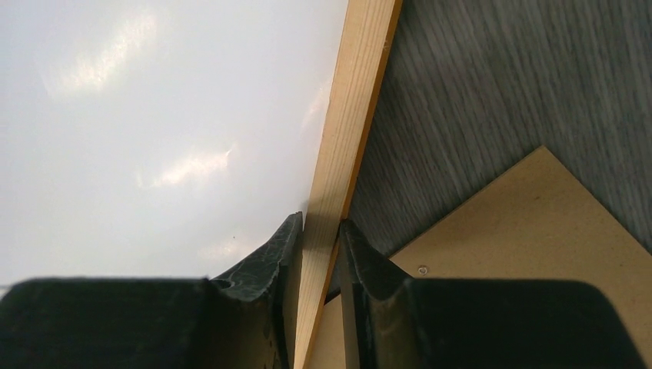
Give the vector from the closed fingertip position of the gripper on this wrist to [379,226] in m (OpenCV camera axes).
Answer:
(0.028, 0.003, 0.013)

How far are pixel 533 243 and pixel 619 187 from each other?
0.123 ft

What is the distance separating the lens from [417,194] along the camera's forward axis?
0.15 meters

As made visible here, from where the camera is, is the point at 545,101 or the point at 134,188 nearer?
the point at 545,101

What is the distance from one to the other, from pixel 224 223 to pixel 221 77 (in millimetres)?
79

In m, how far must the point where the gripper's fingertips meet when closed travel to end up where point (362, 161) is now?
0.03

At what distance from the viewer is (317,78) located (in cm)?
14.2

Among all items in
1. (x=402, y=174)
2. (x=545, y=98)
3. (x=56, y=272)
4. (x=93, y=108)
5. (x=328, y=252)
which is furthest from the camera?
(x=56, y=272)

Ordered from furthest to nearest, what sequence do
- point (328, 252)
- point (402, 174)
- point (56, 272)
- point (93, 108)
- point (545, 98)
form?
point (56, 272) > point (93, 108) > point (402, 174) > point (545, 98) > point (328, 252)

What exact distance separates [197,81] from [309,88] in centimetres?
5.6

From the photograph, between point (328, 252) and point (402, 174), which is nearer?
point (328, 252)

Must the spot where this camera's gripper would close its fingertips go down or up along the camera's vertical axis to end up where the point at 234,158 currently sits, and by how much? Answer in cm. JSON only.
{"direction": "up", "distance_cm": 3.0}

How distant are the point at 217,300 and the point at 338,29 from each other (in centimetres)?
12.5

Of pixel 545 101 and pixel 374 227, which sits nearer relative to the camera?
pixel 545 101

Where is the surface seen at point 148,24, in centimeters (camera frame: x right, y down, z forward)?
(-8.4, -7.5, 15.3)

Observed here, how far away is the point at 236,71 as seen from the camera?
14.9 centimetres

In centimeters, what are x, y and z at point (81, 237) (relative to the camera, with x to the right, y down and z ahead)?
(-17.2, 3.6, 23.0)

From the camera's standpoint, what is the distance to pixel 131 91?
16.9 centimetres

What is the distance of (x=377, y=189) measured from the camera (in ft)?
0.51

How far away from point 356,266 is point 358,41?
0.07 m

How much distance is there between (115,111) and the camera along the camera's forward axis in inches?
6.98

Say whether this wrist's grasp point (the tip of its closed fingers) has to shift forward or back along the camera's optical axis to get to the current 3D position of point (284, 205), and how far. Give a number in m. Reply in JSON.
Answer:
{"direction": "forward", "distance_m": 0.020}

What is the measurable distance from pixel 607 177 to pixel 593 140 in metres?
0.02

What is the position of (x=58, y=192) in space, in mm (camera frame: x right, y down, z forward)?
(-178, 4, 217)

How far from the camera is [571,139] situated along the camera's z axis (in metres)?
0.12

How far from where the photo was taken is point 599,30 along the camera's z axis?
0.365 ft

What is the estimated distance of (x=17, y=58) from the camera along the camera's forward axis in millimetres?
183
